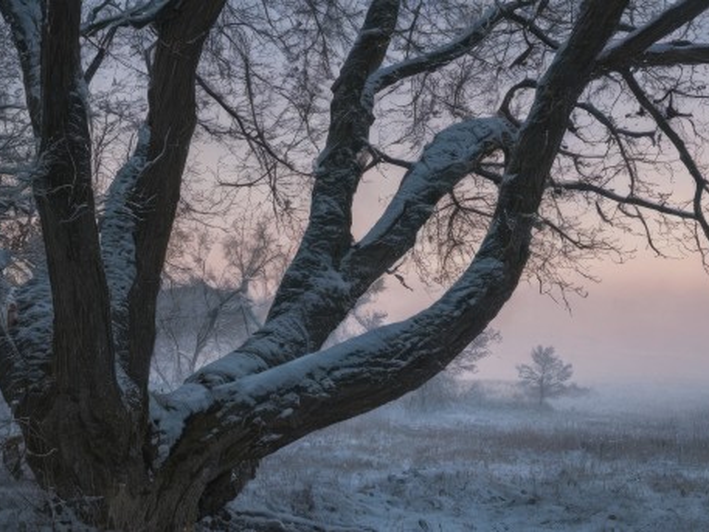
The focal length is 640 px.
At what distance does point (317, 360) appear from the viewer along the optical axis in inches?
158

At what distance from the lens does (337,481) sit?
9013mm

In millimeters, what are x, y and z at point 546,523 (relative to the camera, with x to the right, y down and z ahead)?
(2121, 2838, 6888)

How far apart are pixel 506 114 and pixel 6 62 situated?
18.0 feet

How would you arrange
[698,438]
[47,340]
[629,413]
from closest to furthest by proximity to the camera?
[47,340]
[698,438]
[629,413]

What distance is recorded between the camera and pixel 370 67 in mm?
5742

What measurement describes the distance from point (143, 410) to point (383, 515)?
3.98 metres

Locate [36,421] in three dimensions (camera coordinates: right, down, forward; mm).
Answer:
(-1870, 915, 3891)

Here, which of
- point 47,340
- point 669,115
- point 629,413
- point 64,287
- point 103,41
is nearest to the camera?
point 64,287

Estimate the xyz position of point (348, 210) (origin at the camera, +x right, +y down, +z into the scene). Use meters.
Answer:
(-0.05, -0.48, 5.45)

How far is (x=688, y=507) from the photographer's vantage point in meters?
7.33

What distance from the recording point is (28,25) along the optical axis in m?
3.81

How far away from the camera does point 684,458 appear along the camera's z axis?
11757 mm

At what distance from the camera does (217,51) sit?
21.0 feet

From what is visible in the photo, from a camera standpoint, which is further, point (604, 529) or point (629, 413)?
point (629, 413)

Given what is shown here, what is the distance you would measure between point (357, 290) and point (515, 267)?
4.68ft

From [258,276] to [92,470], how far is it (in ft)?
53.6

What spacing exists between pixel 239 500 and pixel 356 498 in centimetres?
203

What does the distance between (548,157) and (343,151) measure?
207 cm

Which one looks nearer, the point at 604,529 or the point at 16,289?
the point at 16,289

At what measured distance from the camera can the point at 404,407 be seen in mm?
33430

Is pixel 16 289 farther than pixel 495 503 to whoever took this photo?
No

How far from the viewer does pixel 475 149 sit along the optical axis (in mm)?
5542
